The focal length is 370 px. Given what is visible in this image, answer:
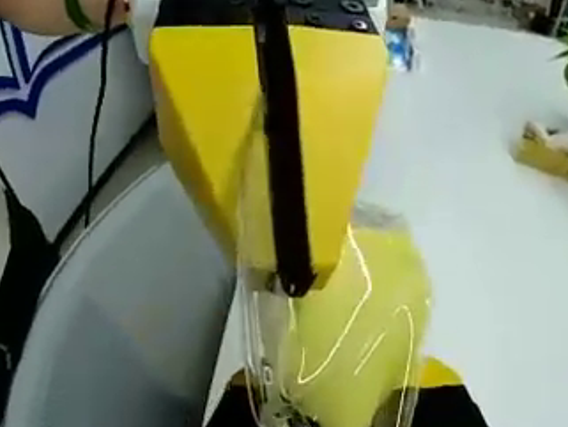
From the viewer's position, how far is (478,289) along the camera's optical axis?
425mm

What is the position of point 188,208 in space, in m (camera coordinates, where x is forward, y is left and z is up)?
(0.431, 0.113, 0.005)

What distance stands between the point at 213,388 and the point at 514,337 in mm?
349

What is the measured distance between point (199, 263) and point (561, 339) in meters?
0.455

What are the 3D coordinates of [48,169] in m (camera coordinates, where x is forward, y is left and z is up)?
(1.507, 1.126, 0.180)

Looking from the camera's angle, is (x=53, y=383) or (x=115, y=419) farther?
(x=115, y=419)

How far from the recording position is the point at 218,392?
36.5 centimetres

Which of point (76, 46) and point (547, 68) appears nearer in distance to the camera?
point (547, 68)

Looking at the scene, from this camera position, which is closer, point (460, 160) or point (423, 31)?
point (460, 160)

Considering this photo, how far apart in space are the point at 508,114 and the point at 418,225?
494 mm

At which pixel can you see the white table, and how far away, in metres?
(556, 298), 0.390 metres

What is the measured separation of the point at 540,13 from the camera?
12.755ft

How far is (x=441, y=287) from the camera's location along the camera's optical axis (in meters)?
0.436

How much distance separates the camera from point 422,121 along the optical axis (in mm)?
748

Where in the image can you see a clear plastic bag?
(347, 351)

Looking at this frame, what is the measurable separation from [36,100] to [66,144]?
314 millimetres

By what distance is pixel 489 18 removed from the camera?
4130mm

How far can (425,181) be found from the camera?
0.594m

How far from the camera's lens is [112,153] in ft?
6.737
